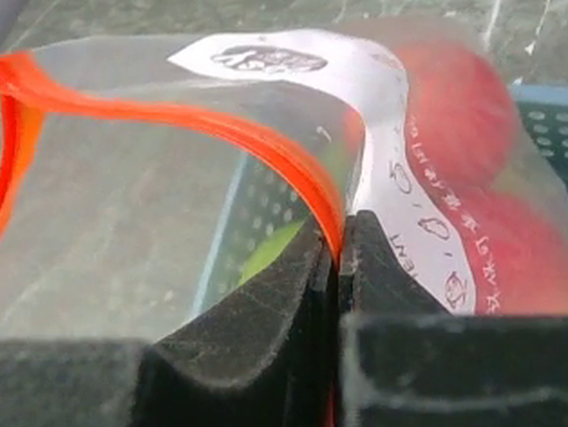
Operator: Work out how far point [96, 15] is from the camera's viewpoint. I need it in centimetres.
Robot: Roughly 66.7 centimetres.
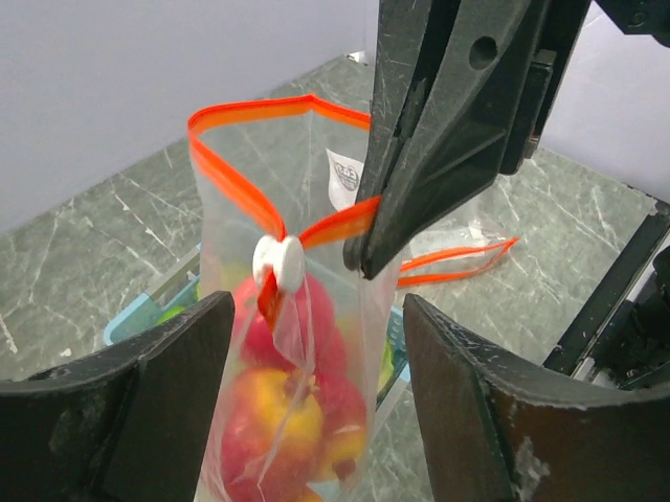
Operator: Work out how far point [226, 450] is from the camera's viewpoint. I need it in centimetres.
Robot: Roughly 19.7 centimetres.
